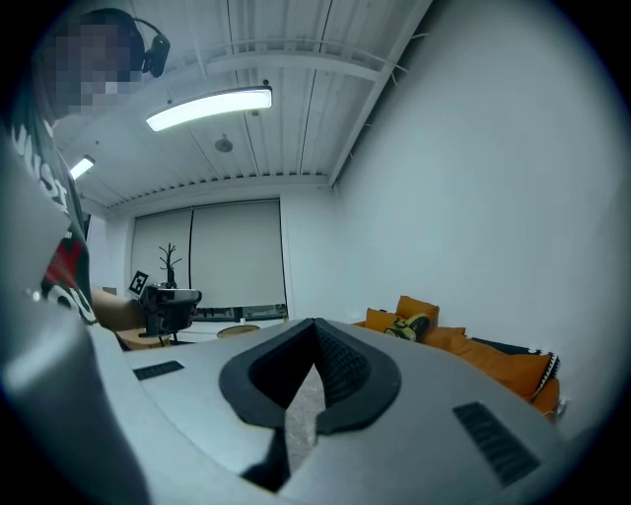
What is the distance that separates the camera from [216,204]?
2341mm

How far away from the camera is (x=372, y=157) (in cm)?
147.1

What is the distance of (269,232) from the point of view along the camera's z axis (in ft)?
7.947

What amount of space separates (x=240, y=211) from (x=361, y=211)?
2013mm

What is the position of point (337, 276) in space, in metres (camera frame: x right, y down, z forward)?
(0.314, 0.409, 2.320)

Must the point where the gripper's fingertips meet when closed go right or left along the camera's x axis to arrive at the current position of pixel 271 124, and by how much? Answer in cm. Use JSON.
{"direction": "left", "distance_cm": 52.9}

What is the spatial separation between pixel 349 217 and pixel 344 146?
1000 mm

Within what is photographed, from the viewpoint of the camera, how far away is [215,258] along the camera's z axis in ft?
7.158

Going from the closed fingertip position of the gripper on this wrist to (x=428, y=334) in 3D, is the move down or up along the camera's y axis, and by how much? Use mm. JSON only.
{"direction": "down", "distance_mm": 477}

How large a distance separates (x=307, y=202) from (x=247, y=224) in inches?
42.39

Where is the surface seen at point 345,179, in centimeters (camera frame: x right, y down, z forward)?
(44.0, -113.7, 221.2)

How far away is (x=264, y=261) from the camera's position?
2.315 meters

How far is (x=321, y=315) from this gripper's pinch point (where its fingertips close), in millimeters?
2254

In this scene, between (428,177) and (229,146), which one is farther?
(229,146)

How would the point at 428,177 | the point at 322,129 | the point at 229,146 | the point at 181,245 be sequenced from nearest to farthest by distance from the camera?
the point at 428,177 → the point at 229,146 → the point at 322,129 → the point at 181,245

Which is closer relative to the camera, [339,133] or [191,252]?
[339,133]

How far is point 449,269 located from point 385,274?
737mm

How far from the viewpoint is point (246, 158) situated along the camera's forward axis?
1862 mm

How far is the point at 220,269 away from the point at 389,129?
113.72 inches

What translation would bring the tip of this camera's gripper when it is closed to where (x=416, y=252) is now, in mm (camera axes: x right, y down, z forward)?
(799, -35, 965)

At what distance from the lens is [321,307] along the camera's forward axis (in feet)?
7.168

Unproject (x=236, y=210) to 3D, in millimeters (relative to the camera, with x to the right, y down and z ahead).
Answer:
(-1439, -709, 2396)

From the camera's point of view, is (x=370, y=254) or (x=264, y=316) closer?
(x=370, y=254)

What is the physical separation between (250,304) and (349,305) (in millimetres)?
1558

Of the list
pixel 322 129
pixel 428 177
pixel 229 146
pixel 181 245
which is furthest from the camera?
pixel 181 245

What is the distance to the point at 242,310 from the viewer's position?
2.243 metres

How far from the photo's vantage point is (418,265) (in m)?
1.057
